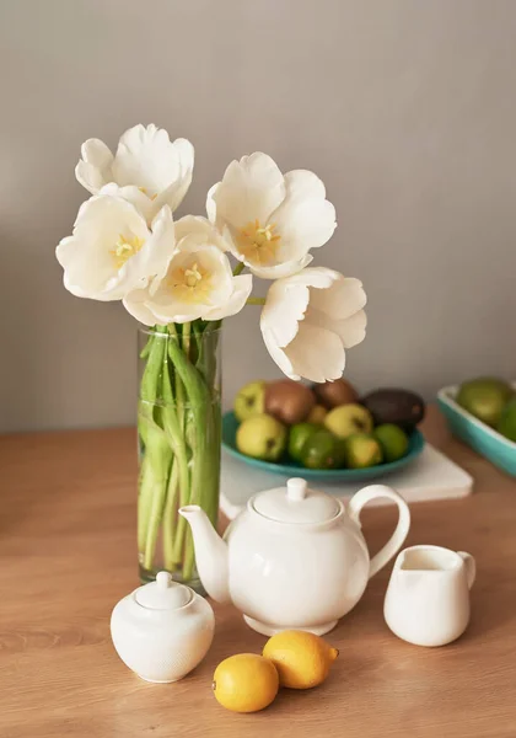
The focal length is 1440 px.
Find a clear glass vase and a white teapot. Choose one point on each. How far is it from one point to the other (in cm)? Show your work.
Clear glass vase: pixel (177, 442), depth ≈ 141.3 cm
White teapot: pixel (293, 557), depth ≈ 135.4 cm
Offset across the image ≈ 15.4 cm
Depth offset = 141.3 − 135.4 = 5.9 cm
Straight-line distance = √(offset across the image² + depth offset²) = √(15.4² + 5.9²) = 16.5 cm
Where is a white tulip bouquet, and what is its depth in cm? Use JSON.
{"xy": [200, 299], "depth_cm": 133.3}
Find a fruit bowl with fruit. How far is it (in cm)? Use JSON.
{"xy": [323, 428], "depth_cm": 176.6}
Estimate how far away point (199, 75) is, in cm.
183.1
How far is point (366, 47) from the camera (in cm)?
188.6
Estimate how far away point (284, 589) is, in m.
1.357
